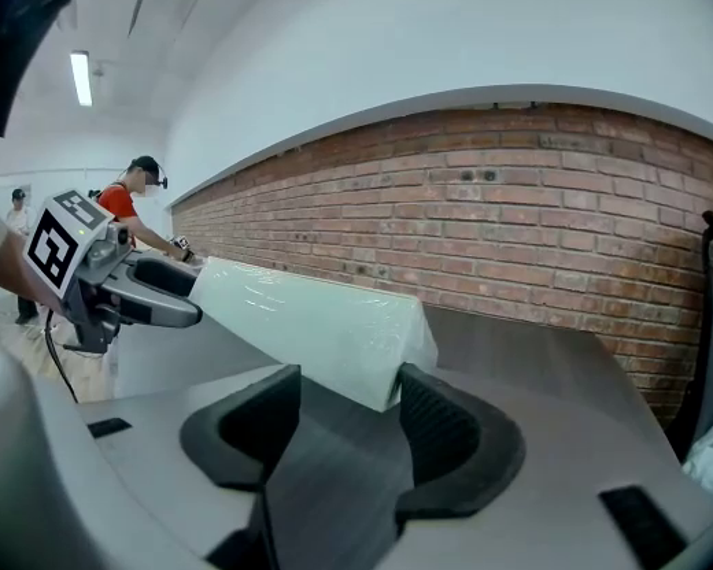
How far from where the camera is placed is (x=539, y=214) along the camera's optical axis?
0.476 metres

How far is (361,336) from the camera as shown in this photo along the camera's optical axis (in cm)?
10.6

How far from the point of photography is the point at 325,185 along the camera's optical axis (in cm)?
86.9

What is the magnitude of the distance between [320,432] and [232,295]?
224 millimetres

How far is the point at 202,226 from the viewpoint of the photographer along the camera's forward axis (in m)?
1.852

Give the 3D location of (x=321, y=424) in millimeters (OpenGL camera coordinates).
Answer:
(-47, -197, -266)

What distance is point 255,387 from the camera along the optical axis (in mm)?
69

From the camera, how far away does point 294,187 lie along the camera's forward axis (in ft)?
3.217

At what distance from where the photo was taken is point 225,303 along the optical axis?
147 mm

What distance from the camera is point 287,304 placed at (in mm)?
126

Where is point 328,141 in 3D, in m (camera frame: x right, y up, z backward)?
(-0.125, 0.649, -0.808)

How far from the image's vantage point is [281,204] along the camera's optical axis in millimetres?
1057

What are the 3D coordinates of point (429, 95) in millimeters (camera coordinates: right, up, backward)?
(221, 545, -444)

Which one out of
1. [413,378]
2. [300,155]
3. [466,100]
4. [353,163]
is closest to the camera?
[413,378]

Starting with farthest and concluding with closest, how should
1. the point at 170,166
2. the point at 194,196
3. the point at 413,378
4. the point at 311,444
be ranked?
the point at 170,166 > the point at 194,196 > the point at 311,444 > the point at 413,378

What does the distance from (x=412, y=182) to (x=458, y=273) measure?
0.351 m

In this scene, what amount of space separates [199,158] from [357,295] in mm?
2219

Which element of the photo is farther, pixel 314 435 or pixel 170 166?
pixel 170 166

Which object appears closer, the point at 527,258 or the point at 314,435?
the point at 314,435

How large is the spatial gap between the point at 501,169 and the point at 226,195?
179.0 centimetres

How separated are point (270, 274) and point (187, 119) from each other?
3.123 metres

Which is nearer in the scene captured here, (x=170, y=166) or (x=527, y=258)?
(x=527, y=258)

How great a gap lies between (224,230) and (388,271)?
1499 millimetres
